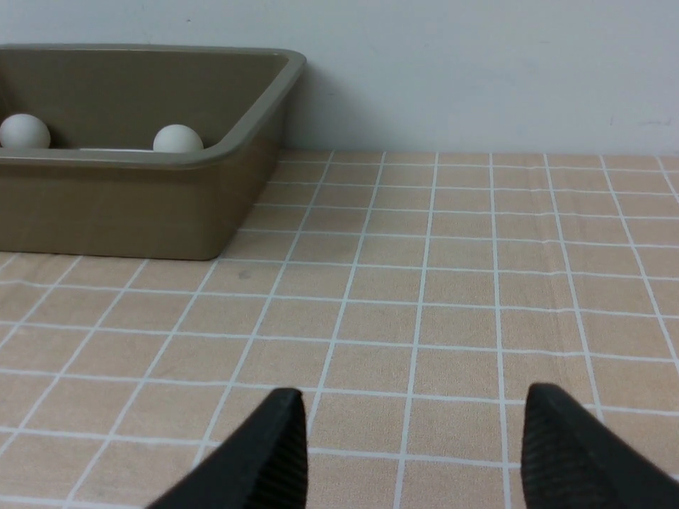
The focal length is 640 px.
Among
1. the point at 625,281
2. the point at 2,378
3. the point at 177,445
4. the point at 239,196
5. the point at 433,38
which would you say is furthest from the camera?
the point at 433,38

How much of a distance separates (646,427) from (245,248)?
0.29 metres

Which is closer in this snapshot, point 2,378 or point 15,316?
point 2,378

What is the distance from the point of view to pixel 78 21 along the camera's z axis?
0.59 meters

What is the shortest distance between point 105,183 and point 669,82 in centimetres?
44.9

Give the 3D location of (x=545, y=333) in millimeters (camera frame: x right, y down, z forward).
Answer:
(121, 46, 368)

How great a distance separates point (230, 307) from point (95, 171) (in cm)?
11.3

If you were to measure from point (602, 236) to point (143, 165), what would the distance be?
12.31 inches

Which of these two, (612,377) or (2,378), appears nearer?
(612,377)

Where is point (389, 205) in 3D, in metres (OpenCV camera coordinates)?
(0.040, -0.039, 0.512)

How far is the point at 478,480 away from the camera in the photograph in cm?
28.6

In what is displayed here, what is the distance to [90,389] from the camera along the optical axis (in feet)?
1.17

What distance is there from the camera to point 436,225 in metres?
0.48

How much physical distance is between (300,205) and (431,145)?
0.15 metres

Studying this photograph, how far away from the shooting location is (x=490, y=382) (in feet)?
1.11

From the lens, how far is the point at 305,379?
1.147 ft

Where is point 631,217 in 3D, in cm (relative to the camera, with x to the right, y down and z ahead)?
(22.2, -2.8, 47.4)

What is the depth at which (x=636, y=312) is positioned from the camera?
0.38 m

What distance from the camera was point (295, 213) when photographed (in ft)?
1.67

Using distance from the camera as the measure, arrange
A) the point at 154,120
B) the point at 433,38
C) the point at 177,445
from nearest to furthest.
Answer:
the point at 177,445 → the point at 433,38 → the point at 154,120

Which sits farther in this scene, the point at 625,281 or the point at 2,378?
the point at 625,281

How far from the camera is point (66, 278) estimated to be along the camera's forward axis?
0.45m

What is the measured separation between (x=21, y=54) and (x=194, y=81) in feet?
0.49
